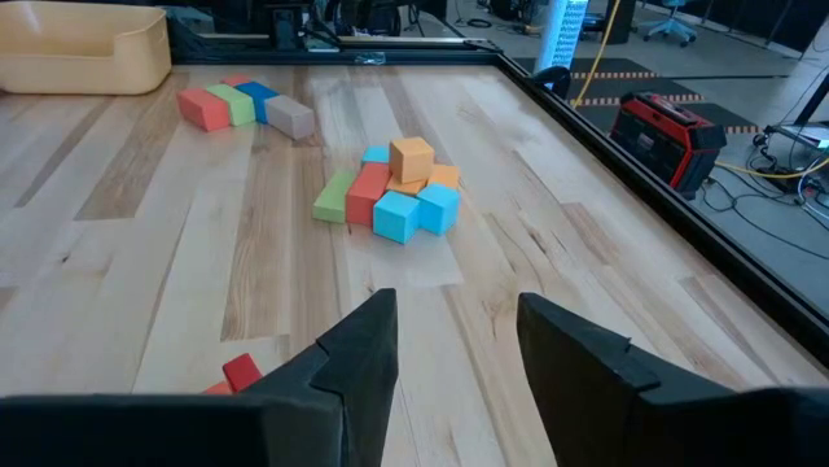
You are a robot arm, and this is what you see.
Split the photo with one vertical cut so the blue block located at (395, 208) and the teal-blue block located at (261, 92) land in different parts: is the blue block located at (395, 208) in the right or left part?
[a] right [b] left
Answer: a
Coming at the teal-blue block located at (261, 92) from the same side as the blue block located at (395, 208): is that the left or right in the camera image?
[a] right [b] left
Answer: a
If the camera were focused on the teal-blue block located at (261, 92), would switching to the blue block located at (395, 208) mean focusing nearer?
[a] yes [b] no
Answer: a
